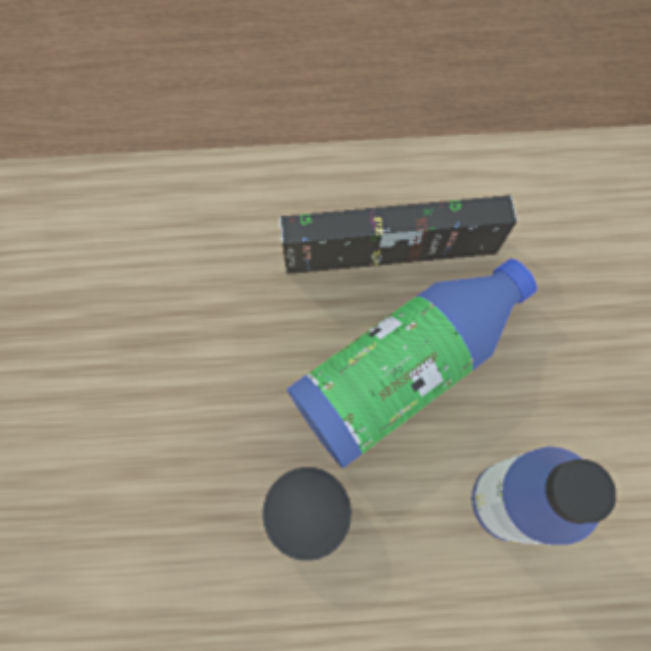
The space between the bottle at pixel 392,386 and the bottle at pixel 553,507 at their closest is 5.6 centimetres.
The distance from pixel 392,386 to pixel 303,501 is 8.8 centimetres.
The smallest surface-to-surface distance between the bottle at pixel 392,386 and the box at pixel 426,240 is 1.7 centimetres.
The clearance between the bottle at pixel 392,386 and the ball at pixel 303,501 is 0.7 centimetres.
